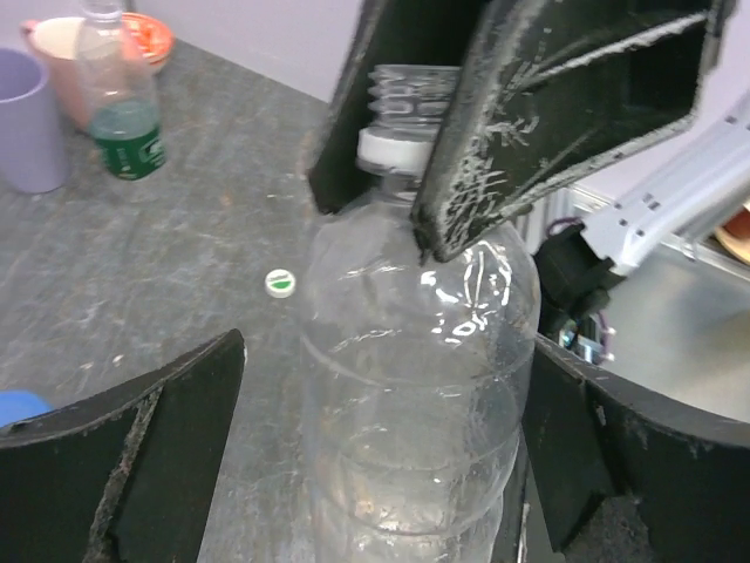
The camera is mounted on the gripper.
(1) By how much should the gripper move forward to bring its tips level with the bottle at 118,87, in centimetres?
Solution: 32.1 centimetres
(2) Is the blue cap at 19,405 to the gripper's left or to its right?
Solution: Left
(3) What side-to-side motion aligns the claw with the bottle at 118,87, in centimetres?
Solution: Left by 23.7 centimetres
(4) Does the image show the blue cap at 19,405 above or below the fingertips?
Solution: Below
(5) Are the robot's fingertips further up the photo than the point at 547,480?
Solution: Yes
